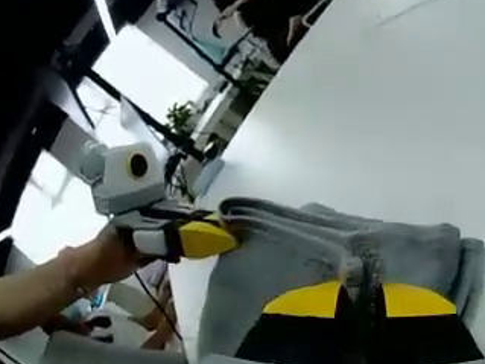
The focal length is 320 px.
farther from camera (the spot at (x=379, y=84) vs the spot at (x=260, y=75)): spot at (x=260, y=75)
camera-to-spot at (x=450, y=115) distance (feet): 0.6
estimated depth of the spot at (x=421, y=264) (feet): 0.4
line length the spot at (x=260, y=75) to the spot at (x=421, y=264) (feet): 8.0
